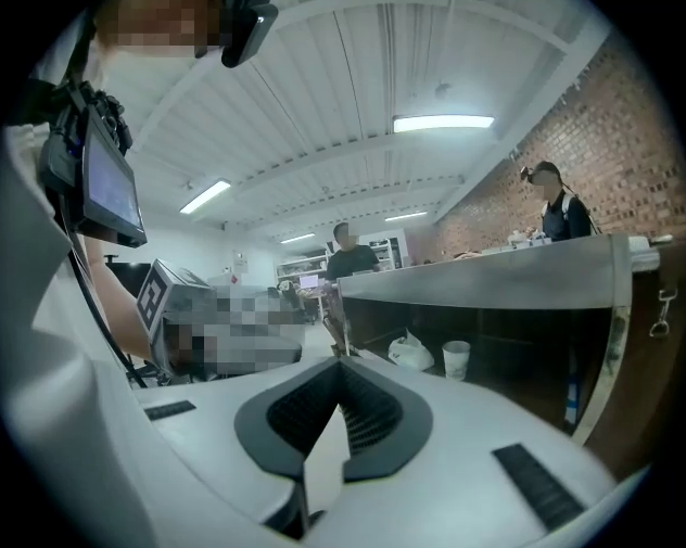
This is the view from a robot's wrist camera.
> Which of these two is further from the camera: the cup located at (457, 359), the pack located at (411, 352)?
pack
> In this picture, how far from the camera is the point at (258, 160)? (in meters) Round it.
1.8
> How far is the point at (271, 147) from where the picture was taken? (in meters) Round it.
1.7
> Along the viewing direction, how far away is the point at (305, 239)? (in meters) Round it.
4.5
